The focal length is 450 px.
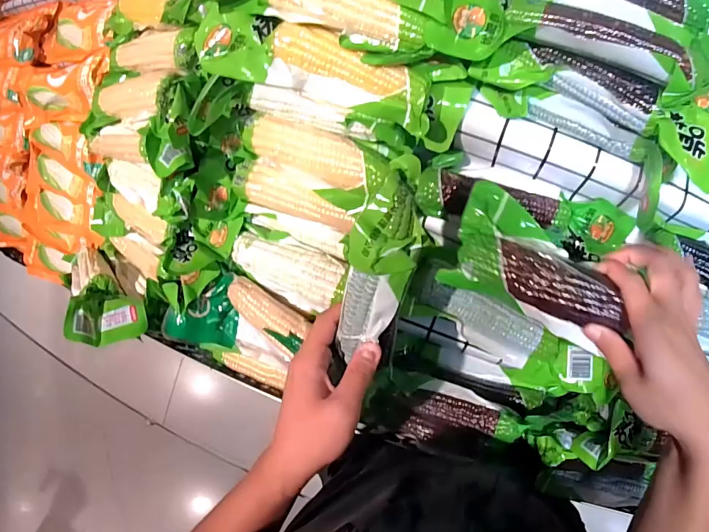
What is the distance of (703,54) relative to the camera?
256 mm

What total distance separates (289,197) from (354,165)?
8.0 centimetres

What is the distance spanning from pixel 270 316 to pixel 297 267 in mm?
61

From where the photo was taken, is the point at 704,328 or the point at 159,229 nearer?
the point at 704,328

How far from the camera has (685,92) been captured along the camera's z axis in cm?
26.9

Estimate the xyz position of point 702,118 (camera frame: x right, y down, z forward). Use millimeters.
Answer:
(280, -137, 278)

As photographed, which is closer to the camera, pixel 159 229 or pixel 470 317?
pixel 470 317

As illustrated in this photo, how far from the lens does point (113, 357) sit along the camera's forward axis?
1518 mm

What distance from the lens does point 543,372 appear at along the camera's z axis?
461mm

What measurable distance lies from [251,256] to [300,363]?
0.610 feet

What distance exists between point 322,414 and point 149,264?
33.6 centimetres

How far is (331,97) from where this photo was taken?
0.391 metres

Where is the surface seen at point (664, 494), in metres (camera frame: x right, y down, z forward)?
(0.240, 0.178, 0.257)

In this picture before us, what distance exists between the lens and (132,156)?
0.466m

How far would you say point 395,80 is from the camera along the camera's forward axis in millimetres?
369

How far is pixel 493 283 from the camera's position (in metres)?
0.347

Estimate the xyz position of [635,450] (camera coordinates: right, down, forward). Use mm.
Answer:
(301, 197, 387)

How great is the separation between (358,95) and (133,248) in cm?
36.3

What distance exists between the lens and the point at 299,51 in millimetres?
369

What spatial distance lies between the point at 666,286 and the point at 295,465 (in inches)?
12.48
